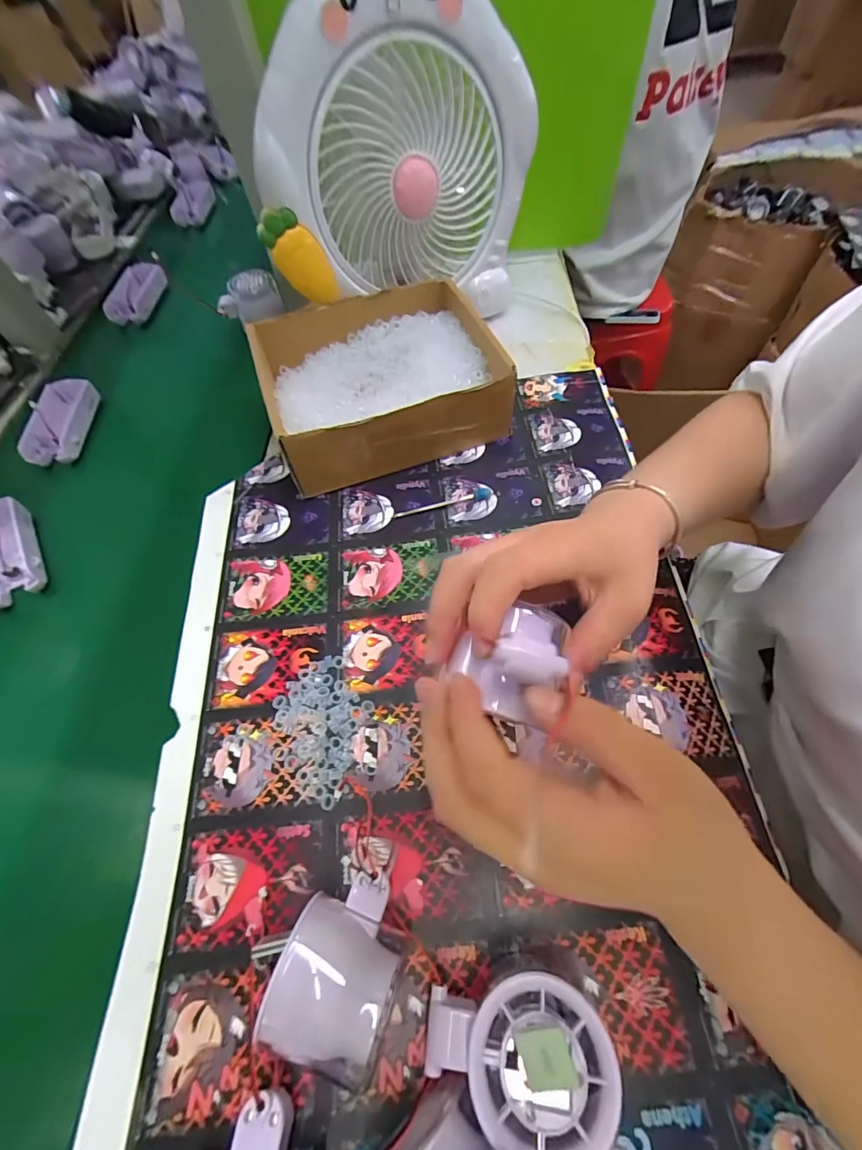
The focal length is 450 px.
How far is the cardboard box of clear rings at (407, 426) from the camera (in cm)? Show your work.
Opposite edges: (268, 416), (504, 348)
Actual span ≈ 23.6 cm
Span in the image = sqrt((504 - 268)^2 + (416 - 348)^2) = 246 px
Distance = focal length * actual span / span in the image = 450 * 23.6 / 246 = 43.2 cm
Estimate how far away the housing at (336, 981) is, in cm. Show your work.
Opposite edges: (362, 875), (307, 1069)
Actual span ≈ 10.1 cm
Span in the image = sqrt((362 - 307)^2 + (1069 - 875)^2) = 202 px
Distance = focal length * actual span / span in the image = 450 * 10.1 / 202 = 22.5 cm
